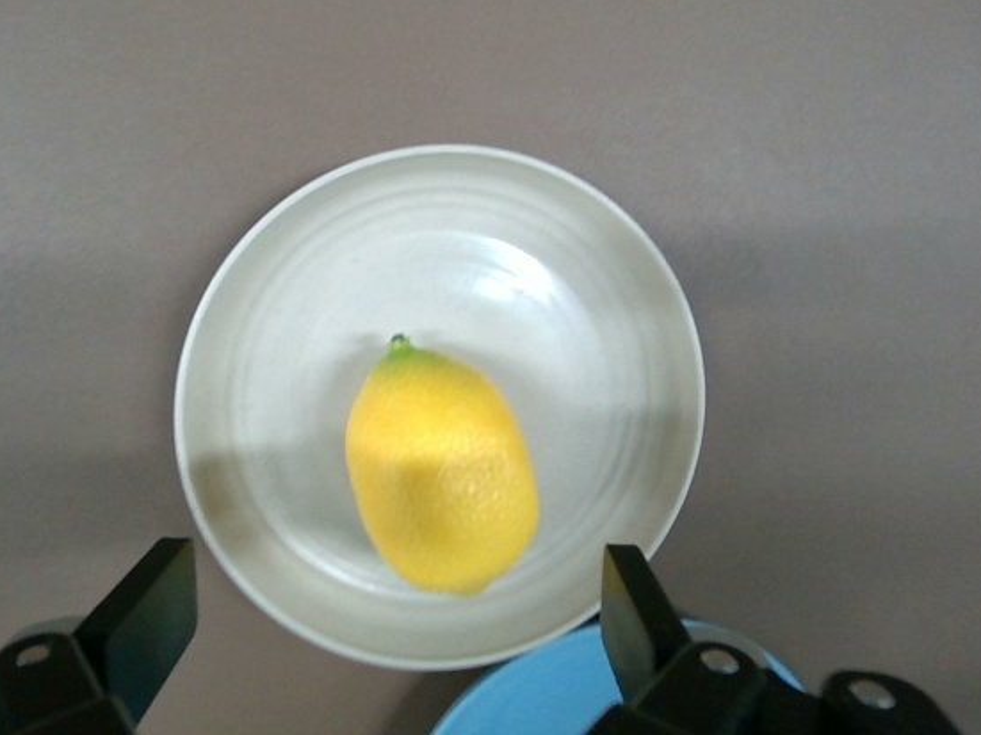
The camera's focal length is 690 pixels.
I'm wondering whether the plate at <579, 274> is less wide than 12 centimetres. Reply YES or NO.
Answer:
NO.
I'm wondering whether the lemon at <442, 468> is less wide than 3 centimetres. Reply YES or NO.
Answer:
NO.
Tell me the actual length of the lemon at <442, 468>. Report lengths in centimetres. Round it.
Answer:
9 centimetres.
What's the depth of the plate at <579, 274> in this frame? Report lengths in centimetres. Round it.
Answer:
26 centimetres.
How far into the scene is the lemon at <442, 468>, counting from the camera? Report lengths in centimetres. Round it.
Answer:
21 centimetres.
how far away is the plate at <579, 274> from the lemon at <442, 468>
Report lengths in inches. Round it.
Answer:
4 inches.
